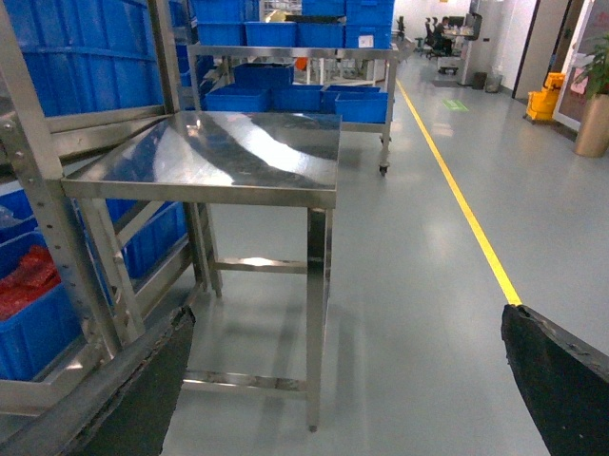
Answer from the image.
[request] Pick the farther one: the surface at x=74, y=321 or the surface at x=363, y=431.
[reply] surface at x=363, y=431
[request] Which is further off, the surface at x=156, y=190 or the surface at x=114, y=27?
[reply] surface at x=114, y=27
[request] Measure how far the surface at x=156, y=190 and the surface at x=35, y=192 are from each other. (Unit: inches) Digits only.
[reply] 8.7
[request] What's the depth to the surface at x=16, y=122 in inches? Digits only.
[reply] 25.4
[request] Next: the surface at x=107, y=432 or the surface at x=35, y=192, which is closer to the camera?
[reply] surface at x=107, y=432
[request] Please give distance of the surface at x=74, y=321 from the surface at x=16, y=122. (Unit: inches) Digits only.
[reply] 20.8
